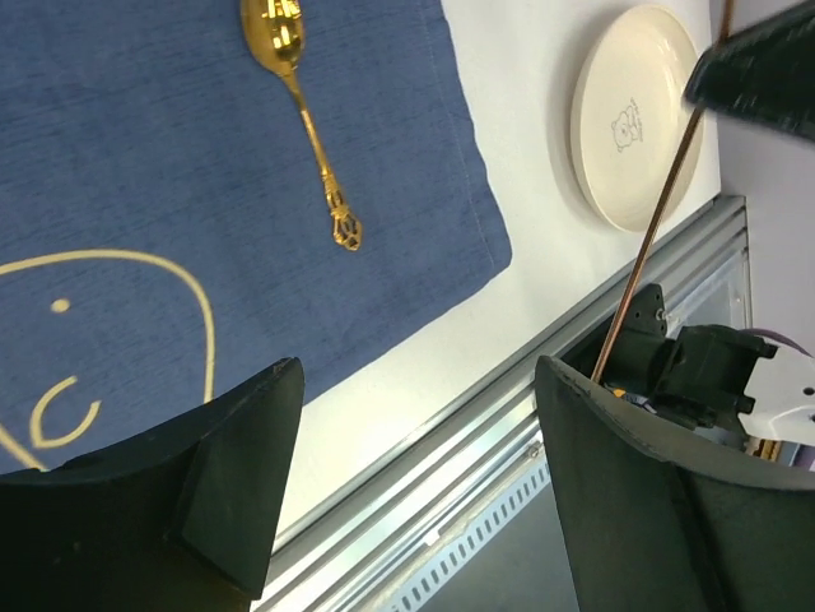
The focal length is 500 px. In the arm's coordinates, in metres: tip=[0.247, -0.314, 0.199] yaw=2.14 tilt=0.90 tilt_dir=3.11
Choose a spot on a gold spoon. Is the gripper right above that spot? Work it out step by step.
Gold spoon: at (273, 22)
Where the gripper would land: (244, 299)
Error right in the picture: about 0.017 m
Error up in the picture: about 0.149 m
Picture right, in the arm's axes = (cos(yaw), sin(yaw)) = (cos(2.14), sin(2.14)) = (-0.539, 0.842)
Picture up, in the arm's axes = (-sin(yaw), cos(yaw)) = (-0.842, -0.539)
Move = error right * picture right + error up * picture up = 0.017 * (-0.539, 0.842) + 0.149 * (-0.842, -0.539) = (-0.135, -0.066) m
New position = tip + move = (0.247, -0.314) + (-0.135, -0.066) = (0.112, -0.380) m
Length of the move = sqrt((-0.135)^2 + (-0.066)^2) = 0.150 m
Lined up (within 0.02 m)? 0.150 >= 0.02, so no
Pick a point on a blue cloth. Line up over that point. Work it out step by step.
Blue cloth: at (159, 168)
Where the gripper would land: (244, 299)
Error right in the picture: about -0.040 m
Error up in the picture: about 0.073 m
Picture right, in the arm's axes = (cos(yaw), sin(yaw)) = (cos(2.14), sin(2.14)) = (-0.539, 0.842)
Picture up, in the arm's axes = (-sin(yaw), cos(yaw)) = (-0.842, -0.539)
Move = error right * picture right + error up * picture up = -0.040 * (-0.539, 0.842) + 0.073 * (-0.842, -0.539) = (-0.040, -0.073) m
New position = tip + move = (0.247, -0.314) + (-0.040, -0.073) = (0.207, -0.387) m
Length of the move = sqrt((-0.040)^2 + (-0.073)^2) = 0.083 m
Lined up to begin with (within 0.02 m)? 0.083 >= 0.02, so no
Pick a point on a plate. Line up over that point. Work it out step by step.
Plate: at (629, 114)
Where the gripper would land: (244, 299)
Error right in the picture: about 0.368 m
Error up in the picture: about 0.146 m
Picture right, in the arm's axes = (cos(yaw), sin(yaw)) = (cos(2.14), sin(2.14)) = (-0.539, 0.842)
Picture up, in the arm's axes = (-sin(yaw), cos(yaw)) = (-0.842, -0.539)
Move = error right * picture right + error up * picture up = 0.368 * (-0.539, 0.842) + 0.146 * (-0.842, -0.539) = (-0.321, 0.231) m
New position = tip + move = (0.247, -0.314) + (-0.321, 0.231) = (-0.074, -0.083) m
Length of the move = sqrt((-0.321)^2 + 0.231^2) = 0.395 m
Lined up to begin with (within 0.02 m)? 0.395 >= 0.02, so no
